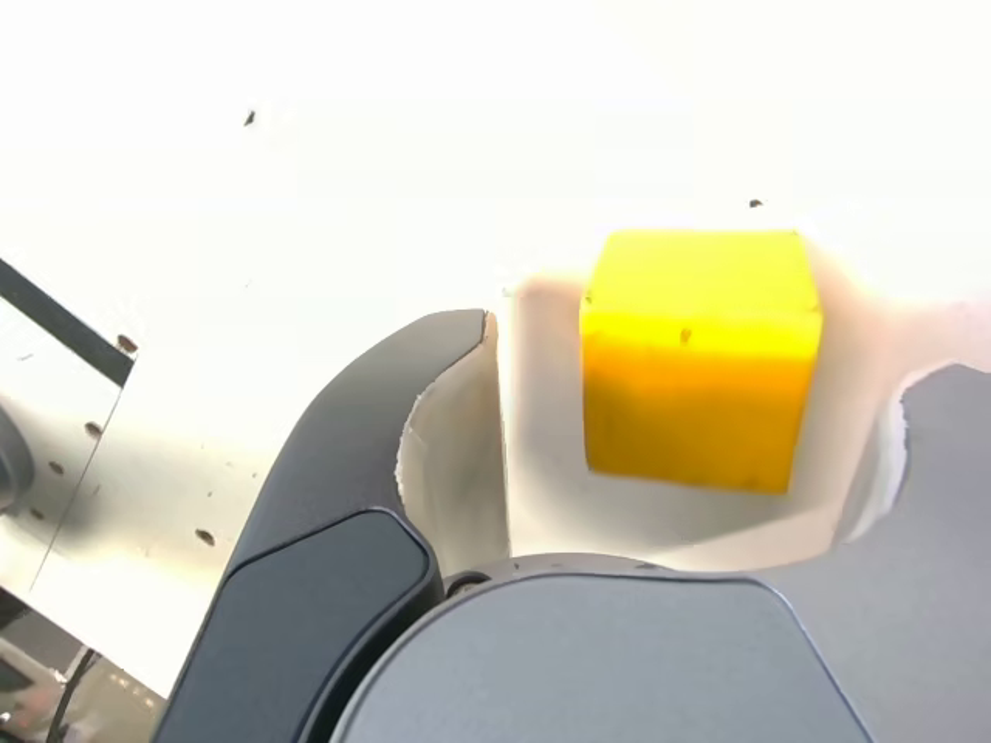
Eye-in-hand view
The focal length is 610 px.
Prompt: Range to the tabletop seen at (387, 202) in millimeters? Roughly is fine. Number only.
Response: 152

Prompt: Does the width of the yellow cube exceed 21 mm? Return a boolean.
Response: true

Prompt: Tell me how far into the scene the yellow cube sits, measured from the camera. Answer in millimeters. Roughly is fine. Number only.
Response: 102

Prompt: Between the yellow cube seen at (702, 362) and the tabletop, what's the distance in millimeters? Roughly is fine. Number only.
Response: 90

